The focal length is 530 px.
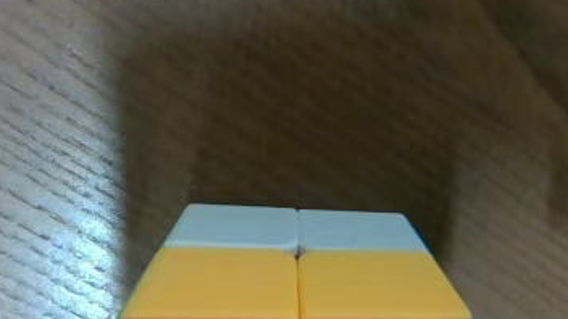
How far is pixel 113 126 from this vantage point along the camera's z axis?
0.115 meters

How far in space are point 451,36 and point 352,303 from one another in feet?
0.214

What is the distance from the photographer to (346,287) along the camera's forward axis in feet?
0.257

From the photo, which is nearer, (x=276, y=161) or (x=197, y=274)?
(x=197, y=274)

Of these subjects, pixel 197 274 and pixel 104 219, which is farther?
pixel 104 219

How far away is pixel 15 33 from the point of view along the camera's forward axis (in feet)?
0.363

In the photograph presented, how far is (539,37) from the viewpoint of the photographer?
4.37 inches

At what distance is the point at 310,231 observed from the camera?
0.331 ft

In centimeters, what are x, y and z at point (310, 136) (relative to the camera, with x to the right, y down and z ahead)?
(0.6, -0.5, 11.5)

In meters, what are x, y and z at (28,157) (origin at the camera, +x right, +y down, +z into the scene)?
(-0.055, 0.000, 0.116)

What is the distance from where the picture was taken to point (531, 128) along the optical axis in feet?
0.378

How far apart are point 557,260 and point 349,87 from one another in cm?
6.6

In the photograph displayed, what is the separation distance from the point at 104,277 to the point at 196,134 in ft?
0.133

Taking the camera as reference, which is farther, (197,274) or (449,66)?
(449,66)

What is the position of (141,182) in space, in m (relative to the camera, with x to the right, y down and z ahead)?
(-0.031, 0.005, 0.117)

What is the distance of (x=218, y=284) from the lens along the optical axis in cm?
7.9

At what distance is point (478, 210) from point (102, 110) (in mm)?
87

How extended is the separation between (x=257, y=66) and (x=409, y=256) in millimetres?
51

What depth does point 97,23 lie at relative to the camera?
0.110 m

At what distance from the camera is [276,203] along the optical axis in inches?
4.66

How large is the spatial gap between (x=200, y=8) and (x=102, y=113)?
30 millimetres
